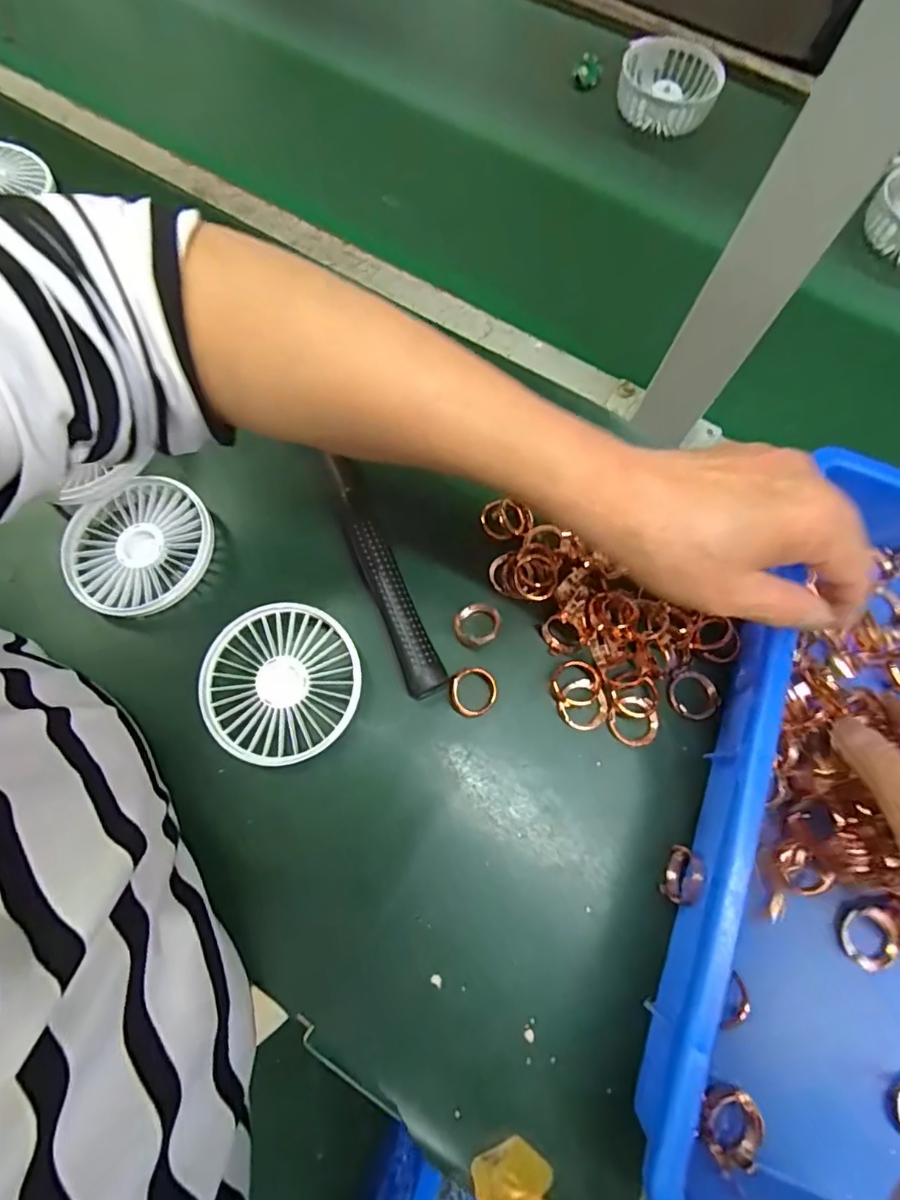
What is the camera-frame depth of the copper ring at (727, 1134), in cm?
25.1
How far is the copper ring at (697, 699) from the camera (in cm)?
32.1
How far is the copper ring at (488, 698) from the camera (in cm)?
31.4
